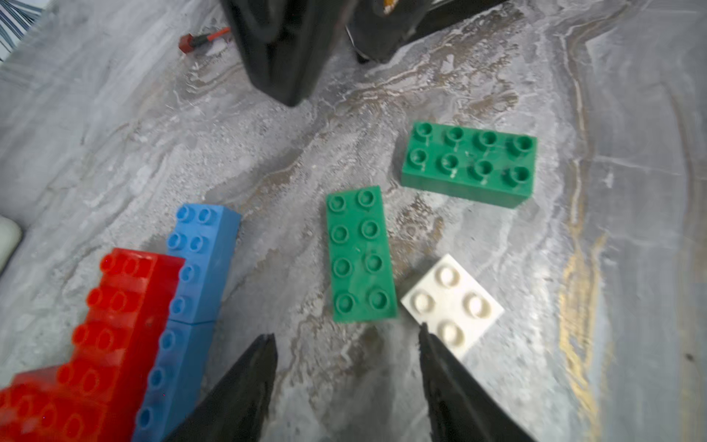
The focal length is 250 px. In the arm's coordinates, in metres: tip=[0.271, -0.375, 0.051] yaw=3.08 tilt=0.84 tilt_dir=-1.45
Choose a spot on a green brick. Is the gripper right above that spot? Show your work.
Green brick: pixel (467, 163)
Spot straight below the gripper: (363, 337)
Gap right in the image ≈ 0.060 m
Gap up in the image ≈ 0.080 m
Image right, in the arm's axes = (cos(yaw), sin(yaw)) = (cos(3.08), sin(3.08)) = (-0.998, 0.062)
Image up, in the arm's axes = (-sin(yaw), cos(yaw)) = (-0.062, -0.998)
Move = gap right × image right + gap up × image up = 0.060 × (-0.998, 0.062) + 0.080 × (-0.062, -0.998) = (-0.065, -0.076) m
New position = tip + move = (0.271, -0.375) + (-0.065, -0.076) = (0.206, -0.451) m
Length of the move = √((-0.065)² + (-0.076)²) = 0.100 m
Lined up (within 0.02 m)? 0.100 ≥ 0.02, so no
